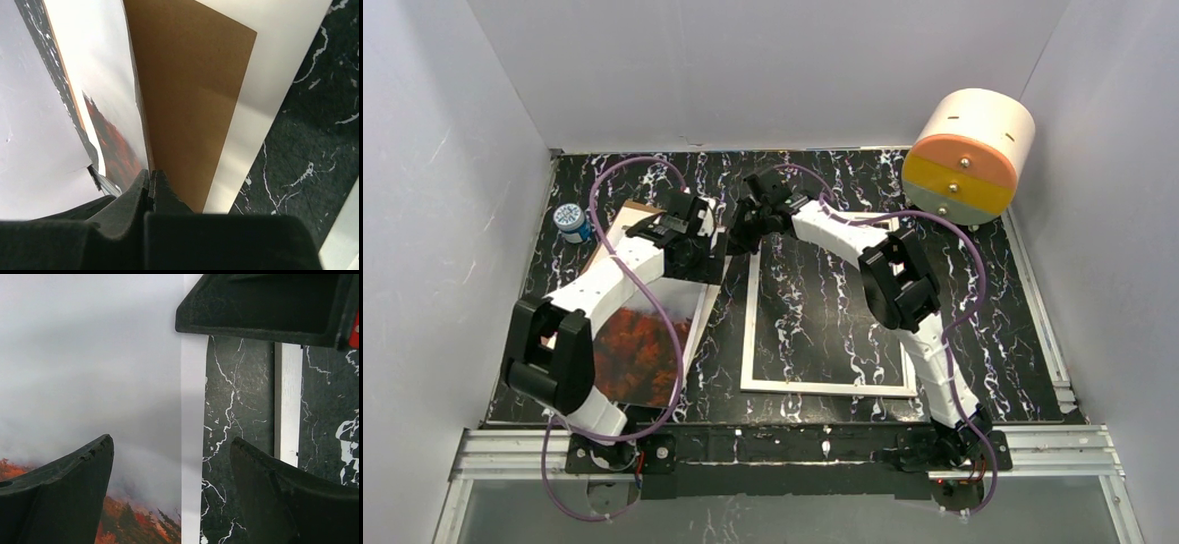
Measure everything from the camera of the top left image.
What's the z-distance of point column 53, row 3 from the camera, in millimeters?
300 millimetres
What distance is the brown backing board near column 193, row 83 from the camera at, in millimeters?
189 millimetres
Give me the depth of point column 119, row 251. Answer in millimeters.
46 millimetres
